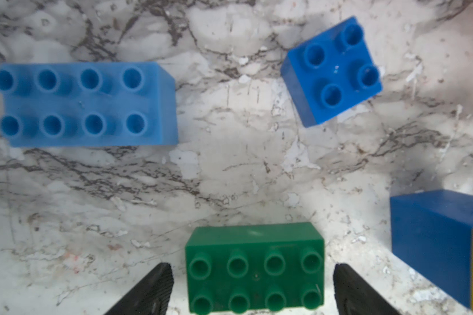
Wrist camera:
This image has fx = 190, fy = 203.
[INFO] fingertips to the green brick seen at x=254, y=268: 0.5 inches
